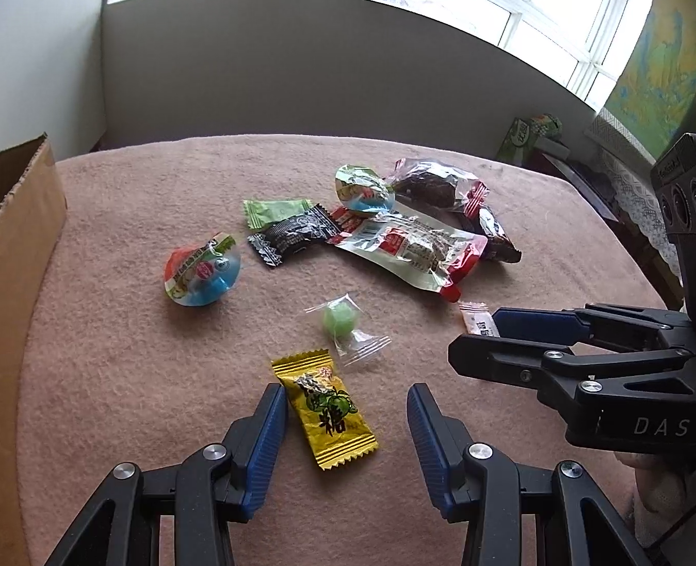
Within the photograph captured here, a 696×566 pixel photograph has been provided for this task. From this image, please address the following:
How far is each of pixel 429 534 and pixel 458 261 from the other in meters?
0.156

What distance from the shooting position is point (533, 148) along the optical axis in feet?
2.523

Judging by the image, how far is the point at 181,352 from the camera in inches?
4.92

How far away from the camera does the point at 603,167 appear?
91.4 centimetres

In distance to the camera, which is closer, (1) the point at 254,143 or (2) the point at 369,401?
(2) the point at 369,401

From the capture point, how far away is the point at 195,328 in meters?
0.135

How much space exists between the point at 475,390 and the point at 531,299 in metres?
0.104

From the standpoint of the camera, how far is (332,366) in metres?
0.131

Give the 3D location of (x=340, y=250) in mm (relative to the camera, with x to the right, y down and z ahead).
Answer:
(-4, -20, 192)

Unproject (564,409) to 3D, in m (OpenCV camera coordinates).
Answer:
(0.069, 0.039, 0.078)

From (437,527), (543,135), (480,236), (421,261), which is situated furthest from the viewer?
(543,135)

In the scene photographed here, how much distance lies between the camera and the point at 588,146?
928 mm

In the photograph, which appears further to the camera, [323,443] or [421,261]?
[421,261]

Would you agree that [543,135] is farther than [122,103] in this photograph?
Yes

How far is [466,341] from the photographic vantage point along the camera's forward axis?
127 mm

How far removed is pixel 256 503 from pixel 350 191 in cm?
18.3

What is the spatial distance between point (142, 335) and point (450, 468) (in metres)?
0.137

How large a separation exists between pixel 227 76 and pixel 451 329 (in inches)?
27.15

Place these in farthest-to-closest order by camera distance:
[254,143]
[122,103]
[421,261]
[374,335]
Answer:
[122,103]
[254,143]
[421,261]
[374,335]

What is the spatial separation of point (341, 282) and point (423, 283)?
4.7 centimetres

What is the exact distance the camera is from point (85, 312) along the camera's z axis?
122mm

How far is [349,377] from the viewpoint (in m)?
0.136

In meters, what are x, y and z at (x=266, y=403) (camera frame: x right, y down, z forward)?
(-0.028, 0.041, 0.100)
